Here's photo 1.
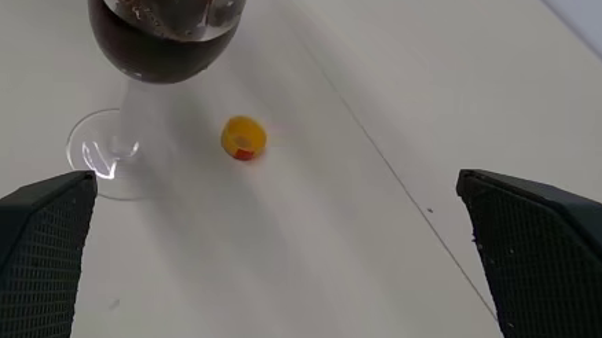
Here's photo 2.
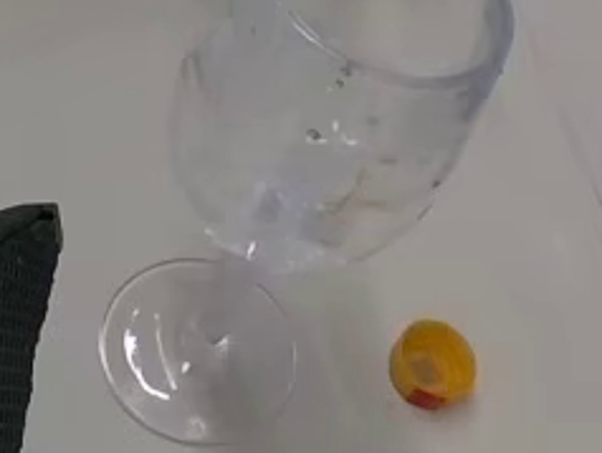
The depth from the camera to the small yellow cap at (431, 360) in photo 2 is 349 millimeters.
